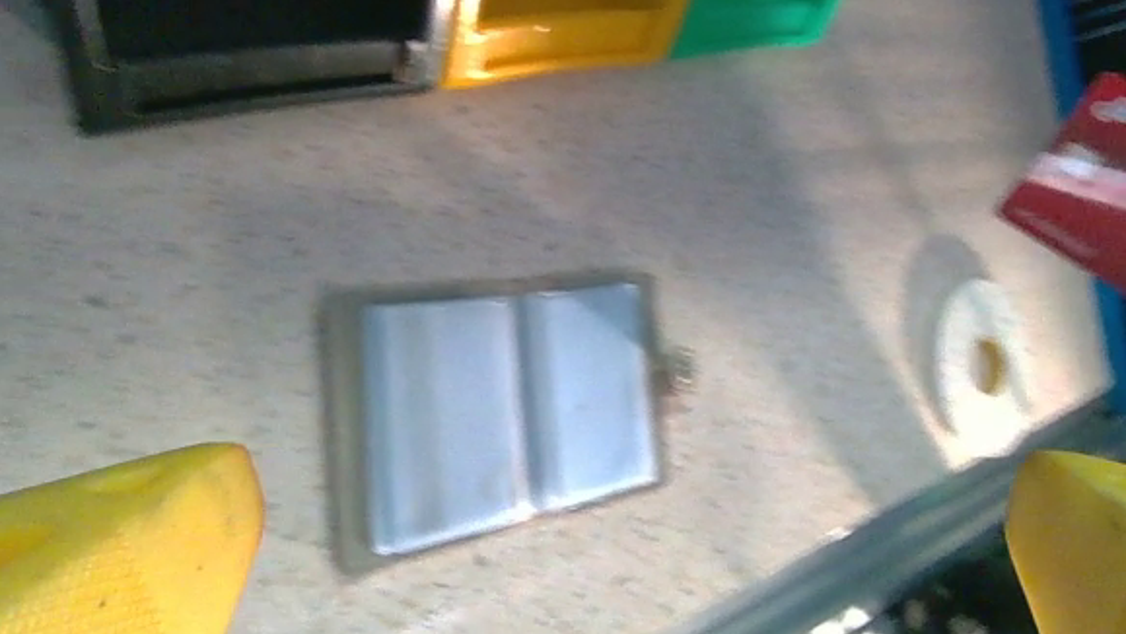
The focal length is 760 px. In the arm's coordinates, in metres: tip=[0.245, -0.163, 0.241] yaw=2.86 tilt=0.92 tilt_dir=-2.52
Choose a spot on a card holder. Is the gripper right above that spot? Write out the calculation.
Card holder: pixel (506, 407)
Spot straight below the gripper: (234, 408)
Error right in the picture ≈ 0.104 m
Error up in the picture ≈ -0.002 m
Picture right, in the arm's axes = (cos(yaw), sin(yaw)) = (cos(2.86), sin(2.86)) = (-0.961, 0.278)
Picture up, in the arm's axes = (-sin(yaw), cos(yaw)) = (-0.278, -0.961)
Move = error right × picture right + error up × picture up = 0.104 × (-0.961, 0.278) + (-0.002) × (-0.278, -0.961) = (-0.099, 0.031) m
New position = tip + move = (0.245, -0.163) + (-0.099, 0.031) = (0.146, -0.132) m
Distance to move = √((-0.099)² + 0.031²) = 0.104 m
Lined up (within 0.02 m)? 0.104 ≥ 0.02, so no
